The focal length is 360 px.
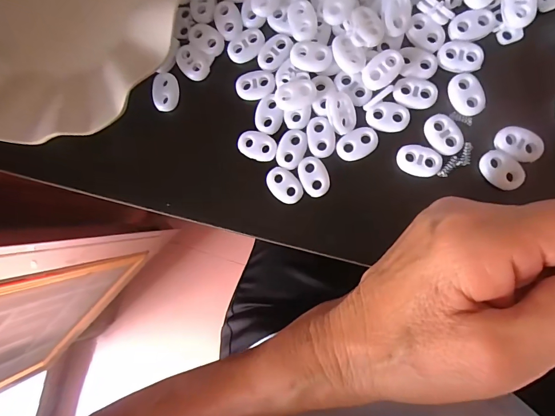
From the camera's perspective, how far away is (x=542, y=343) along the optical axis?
10.9cm

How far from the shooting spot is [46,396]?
102.4cm

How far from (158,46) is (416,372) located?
203mm

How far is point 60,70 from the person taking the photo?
0.231 m

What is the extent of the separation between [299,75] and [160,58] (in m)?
0.079

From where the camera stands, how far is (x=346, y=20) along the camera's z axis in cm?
19.3

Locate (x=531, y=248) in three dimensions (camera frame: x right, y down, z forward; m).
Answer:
(0.083, 0.013, 0.118)

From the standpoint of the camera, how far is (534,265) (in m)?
0.119

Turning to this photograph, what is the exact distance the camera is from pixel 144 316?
3.793 ft

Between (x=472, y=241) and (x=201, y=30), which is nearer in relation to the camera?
(x=472, y=241)

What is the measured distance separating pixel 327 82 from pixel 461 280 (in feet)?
0.419

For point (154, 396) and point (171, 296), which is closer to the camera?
point (154, 396)

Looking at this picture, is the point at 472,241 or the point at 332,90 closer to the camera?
the point at 472,241

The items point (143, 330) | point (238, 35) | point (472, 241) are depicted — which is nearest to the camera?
point (472, 241)

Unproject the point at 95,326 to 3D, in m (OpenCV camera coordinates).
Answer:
(-0.523, 0.341, 1.040)

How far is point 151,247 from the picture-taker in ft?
2.819

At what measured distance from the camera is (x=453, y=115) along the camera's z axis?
19.1 cm

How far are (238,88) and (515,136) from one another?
149 millimetres

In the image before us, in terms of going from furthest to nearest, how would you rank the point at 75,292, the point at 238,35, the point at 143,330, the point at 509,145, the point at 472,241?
the point at 143,330
the point at 75,292
the point at 238,35
the point at 509,145
the point at 472,241

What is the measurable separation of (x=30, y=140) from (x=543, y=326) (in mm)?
255

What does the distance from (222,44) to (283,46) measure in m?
0.036

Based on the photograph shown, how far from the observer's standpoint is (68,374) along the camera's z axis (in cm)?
105.4

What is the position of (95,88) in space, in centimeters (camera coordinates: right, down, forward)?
(-10.9, -7.1, 21.7)
